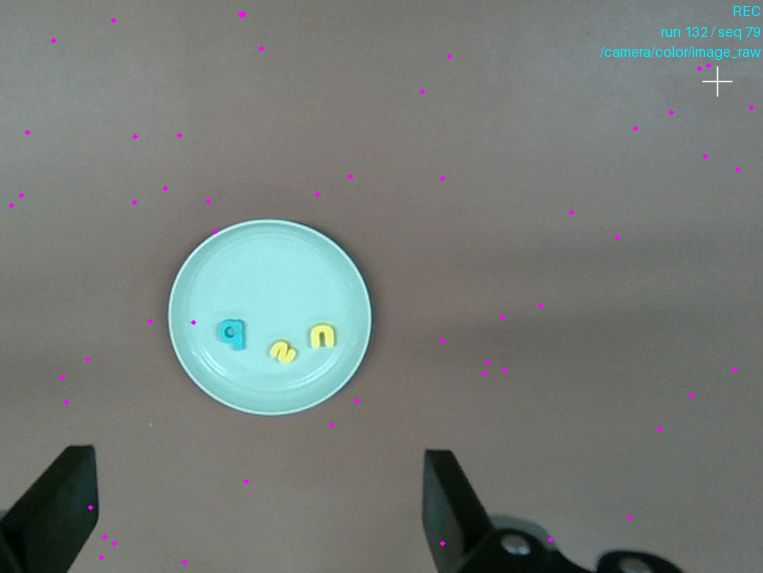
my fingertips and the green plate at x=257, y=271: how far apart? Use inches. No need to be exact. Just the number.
16
